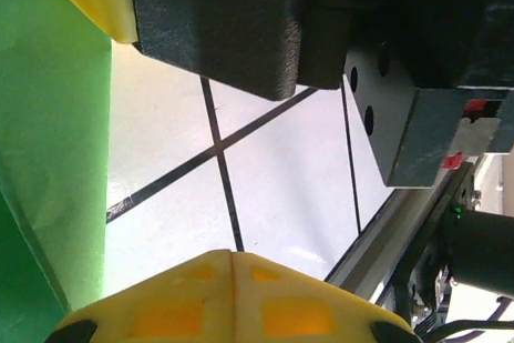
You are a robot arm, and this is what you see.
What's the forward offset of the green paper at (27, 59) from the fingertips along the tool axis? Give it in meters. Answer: about 0.031 m
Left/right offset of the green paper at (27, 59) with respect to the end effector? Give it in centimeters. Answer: 4.8 cm to the left
